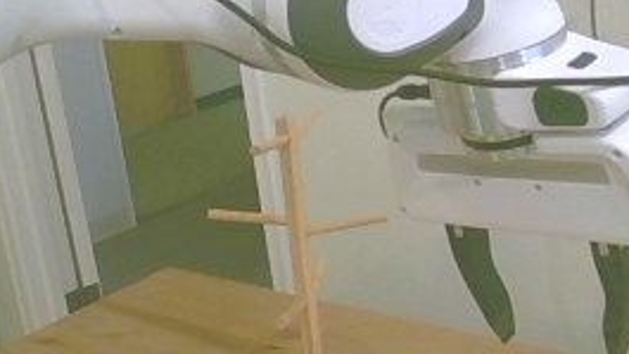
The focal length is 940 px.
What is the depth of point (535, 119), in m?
0.525
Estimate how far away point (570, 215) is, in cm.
55.8
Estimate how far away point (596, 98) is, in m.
0.496
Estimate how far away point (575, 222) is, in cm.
55.8
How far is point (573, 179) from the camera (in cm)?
54.6
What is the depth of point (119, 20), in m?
0.535
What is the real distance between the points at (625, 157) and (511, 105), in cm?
6.8
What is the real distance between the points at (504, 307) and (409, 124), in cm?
14.8
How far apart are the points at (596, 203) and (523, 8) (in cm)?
12.1
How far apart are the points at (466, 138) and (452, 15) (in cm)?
11.6
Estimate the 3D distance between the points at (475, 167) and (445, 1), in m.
0.149
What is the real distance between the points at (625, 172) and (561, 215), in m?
0.057
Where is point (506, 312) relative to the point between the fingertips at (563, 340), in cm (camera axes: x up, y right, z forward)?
1.6, -3.4, 2.2
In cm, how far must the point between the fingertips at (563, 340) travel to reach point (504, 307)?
4.5
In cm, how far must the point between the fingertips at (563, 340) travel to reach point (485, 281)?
6.5
